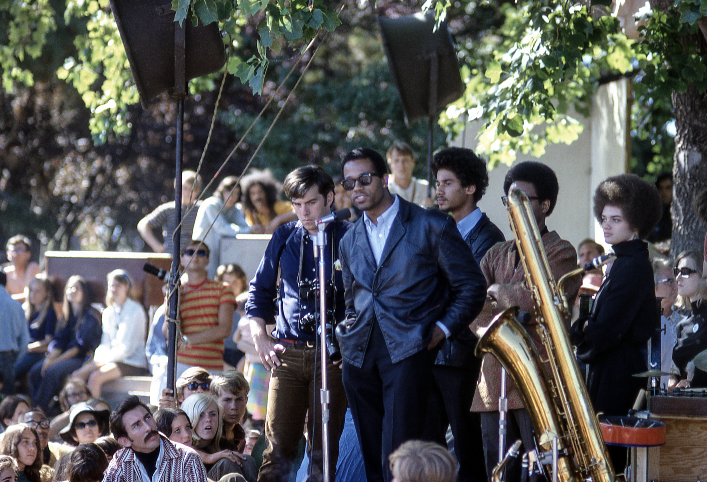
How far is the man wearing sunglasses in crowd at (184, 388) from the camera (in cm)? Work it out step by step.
Edge pixels: (158, 400), (211, 377)
Actual span ≈ 40.7 cm
Span in pixels = √((211 - 158)² + (400 - 377)²) = 58 px
Focal length ≈ 1620 px
Distance from the camera = focal length · actual span / span in pixels = 1620 · 40.7 / 58 = 1136.8 cm
